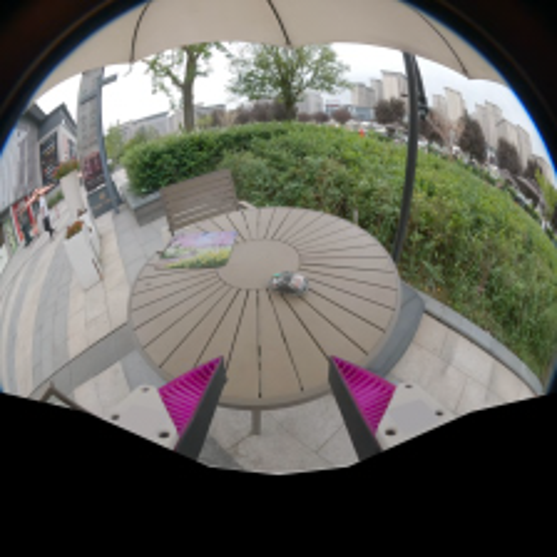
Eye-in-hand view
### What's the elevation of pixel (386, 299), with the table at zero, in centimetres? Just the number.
0.0

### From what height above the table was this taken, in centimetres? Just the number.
38.9

